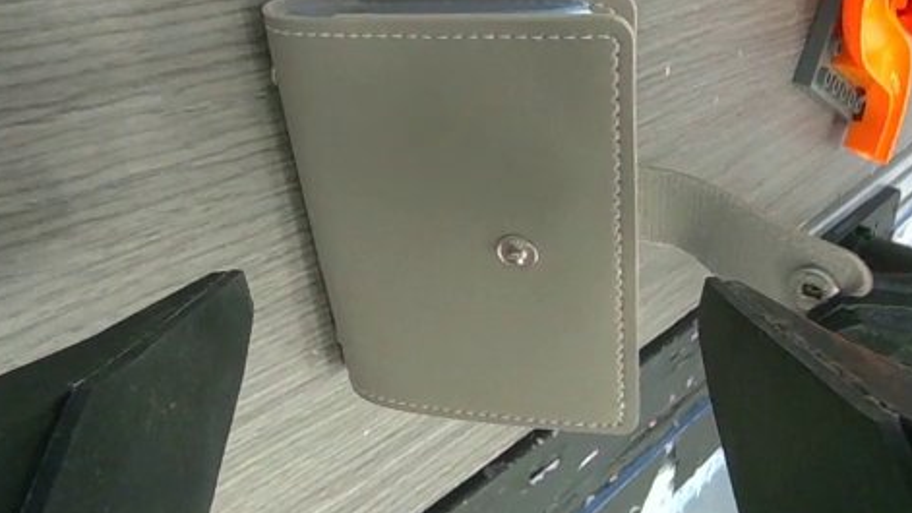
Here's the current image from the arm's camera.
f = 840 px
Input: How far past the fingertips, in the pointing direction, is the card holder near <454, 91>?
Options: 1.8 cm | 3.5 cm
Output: 3.5 cm
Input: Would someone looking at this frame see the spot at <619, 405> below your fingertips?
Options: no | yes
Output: yes
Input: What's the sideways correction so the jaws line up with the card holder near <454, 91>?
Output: 0.3 cm to the left
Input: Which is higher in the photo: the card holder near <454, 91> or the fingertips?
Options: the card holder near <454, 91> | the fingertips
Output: the card holder near <454, 91>
